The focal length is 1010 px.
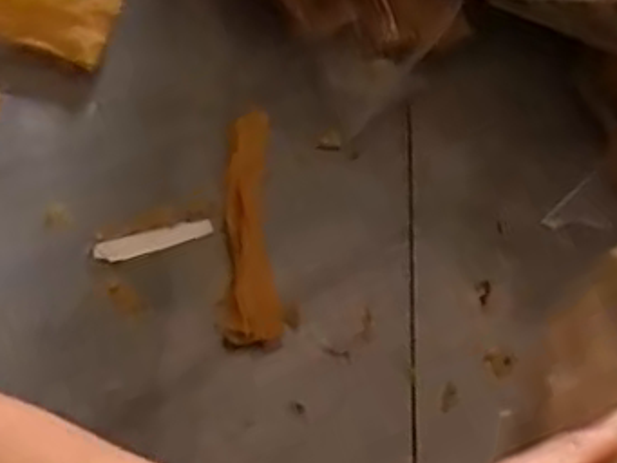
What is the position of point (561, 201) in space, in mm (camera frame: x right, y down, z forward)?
(222, -26, 904)

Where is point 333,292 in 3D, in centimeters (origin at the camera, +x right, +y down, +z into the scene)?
(2.1, 5.1, 85.7)

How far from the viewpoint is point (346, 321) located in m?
0.846

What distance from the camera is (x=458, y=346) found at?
84.8 cm

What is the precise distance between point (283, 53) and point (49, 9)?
219mm

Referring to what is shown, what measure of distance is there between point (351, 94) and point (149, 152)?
0.640 ft

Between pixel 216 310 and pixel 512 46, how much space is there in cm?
36.0

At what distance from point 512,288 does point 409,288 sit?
0.288 feet

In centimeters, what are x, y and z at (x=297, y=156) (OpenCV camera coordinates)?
(-1.1, -6.8, 91.0)

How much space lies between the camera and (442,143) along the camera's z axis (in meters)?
0.934

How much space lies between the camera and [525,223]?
90.1cm

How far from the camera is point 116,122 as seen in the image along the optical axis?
912 millimetres

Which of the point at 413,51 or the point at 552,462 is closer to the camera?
the point at 552,462

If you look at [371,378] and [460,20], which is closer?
[371,378]

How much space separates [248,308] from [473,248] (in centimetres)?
20.8

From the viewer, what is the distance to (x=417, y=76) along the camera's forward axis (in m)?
0.938

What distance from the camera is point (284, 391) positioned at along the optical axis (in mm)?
813

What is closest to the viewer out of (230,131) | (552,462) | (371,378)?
(552,462)

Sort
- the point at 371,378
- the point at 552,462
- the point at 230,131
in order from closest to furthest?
the point at 552,462 < the point at 371,378 < the point at 230,131

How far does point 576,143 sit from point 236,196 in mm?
305

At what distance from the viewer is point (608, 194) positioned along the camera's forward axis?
0.899 metres

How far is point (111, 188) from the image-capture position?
2.872 ft
